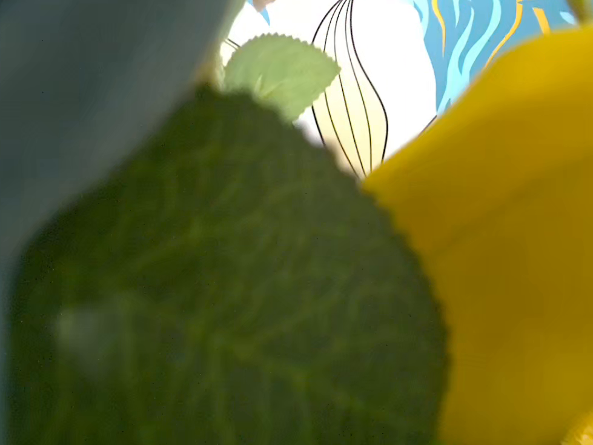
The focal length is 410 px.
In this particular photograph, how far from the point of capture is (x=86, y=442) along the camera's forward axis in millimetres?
46

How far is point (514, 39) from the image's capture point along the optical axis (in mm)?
452

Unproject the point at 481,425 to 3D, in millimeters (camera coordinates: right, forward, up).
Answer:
(26, 67, -27)

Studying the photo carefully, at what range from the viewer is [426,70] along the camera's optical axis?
45.1 centimetres

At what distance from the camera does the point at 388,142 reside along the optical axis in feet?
1.573

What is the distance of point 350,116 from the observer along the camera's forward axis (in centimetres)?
45.9

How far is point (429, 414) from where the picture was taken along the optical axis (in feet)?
0.215

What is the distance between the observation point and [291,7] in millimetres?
400

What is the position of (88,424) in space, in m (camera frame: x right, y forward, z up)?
(-0.024, 0.046, -0.021)

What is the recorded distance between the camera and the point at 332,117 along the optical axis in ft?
1.497

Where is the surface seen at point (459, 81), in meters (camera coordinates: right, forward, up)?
(0.179, 0.463, 0.150)

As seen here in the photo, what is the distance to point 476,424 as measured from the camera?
0.067 metres
